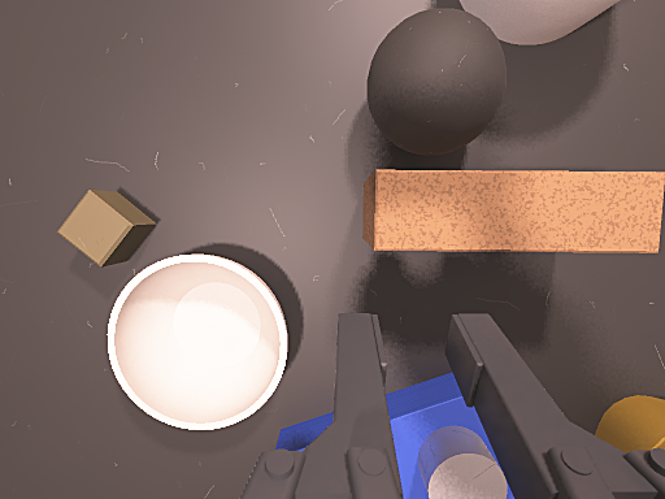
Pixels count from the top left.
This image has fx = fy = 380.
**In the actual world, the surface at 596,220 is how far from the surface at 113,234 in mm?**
199 mm

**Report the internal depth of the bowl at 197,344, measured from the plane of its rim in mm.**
29 mm

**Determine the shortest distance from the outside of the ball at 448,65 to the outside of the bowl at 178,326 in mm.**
85 mm

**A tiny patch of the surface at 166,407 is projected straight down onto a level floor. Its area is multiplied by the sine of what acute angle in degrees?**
10°

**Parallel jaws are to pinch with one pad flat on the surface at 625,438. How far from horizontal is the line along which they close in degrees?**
0°

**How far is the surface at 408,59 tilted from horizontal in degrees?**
34°

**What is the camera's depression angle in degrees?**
84°

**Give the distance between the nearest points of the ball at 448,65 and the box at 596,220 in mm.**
11 mm

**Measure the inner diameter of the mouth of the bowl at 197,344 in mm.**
76 mm

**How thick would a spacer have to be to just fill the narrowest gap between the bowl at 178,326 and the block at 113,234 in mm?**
17 mm

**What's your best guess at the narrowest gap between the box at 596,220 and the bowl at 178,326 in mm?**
49 mm

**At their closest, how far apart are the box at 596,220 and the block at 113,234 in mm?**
108 mm

